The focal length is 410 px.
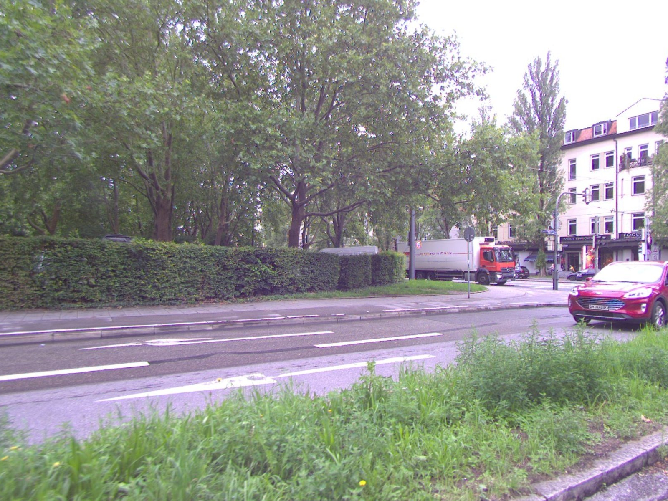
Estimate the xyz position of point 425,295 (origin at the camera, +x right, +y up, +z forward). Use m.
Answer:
(3.66, -1.73, 16.65)

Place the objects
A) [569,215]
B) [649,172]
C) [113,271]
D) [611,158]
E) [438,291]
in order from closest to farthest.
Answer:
[113,271]
[438,291]
[649,172]
[611,158]
[569,215]

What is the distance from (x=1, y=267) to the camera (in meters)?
10.00

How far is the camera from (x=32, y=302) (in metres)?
10.4

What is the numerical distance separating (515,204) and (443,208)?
10.4 feet

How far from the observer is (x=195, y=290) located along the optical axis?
1294 centimetres

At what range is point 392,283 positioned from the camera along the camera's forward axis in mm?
21877

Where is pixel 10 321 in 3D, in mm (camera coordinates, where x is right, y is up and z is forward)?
(-6841, -1443, 8442)

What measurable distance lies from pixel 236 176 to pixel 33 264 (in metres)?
7.14

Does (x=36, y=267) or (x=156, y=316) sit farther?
(x=36, y=267)

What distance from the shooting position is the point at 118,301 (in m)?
11.4

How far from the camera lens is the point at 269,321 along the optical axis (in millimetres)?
10175

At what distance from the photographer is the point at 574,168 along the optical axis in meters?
59.5

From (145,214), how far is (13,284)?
4762 centimetres

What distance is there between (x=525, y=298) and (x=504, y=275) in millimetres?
16136

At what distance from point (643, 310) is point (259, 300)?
10.3 metres

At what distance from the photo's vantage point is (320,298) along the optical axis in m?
14.4

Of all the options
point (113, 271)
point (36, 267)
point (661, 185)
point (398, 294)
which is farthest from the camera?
point (661, 185)

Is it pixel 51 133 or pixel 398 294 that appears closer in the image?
pixel 51 133

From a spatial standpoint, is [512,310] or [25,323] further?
[512,310]

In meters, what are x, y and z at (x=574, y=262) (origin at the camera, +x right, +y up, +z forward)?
(36.08, -1.79, 63.08)

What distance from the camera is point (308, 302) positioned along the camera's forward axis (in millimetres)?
13149

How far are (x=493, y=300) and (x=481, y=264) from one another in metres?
18.1
